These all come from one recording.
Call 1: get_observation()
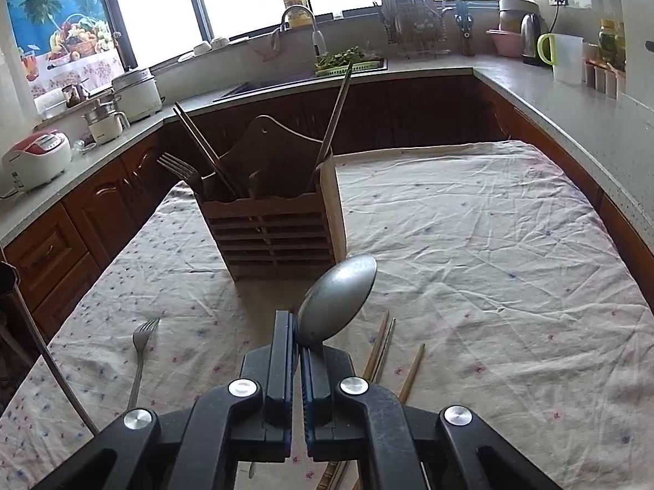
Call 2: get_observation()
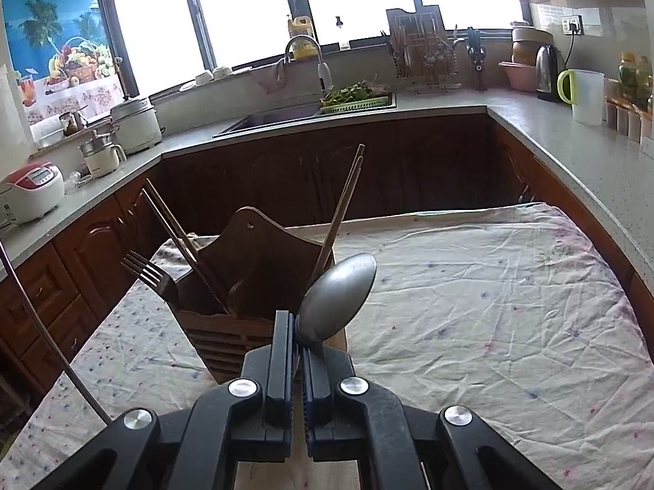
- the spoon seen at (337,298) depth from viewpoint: 10.1 cm
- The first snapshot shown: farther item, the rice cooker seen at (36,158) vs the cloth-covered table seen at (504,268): the rice cooker
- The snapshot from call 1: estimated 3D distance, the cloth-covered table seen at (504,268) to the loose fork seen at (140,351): 43.6 cm
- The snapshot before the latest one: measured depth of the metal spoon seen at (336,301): 10.2 cm
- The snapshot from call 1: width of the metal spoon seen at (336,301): 1.7 cm
